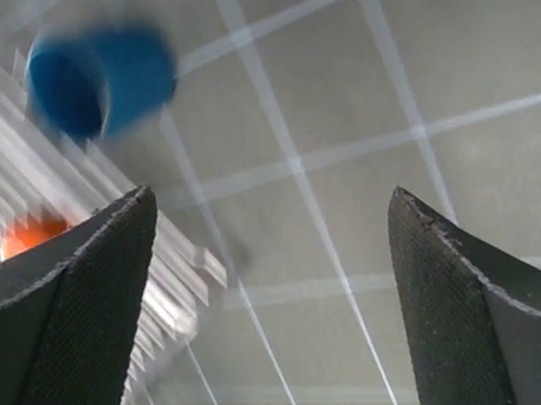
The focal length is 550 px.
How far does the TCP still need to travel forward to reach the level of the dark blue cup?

Still 210 millimeters.

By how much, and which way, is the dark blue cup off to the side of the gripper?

Just about 115 millimeters left.

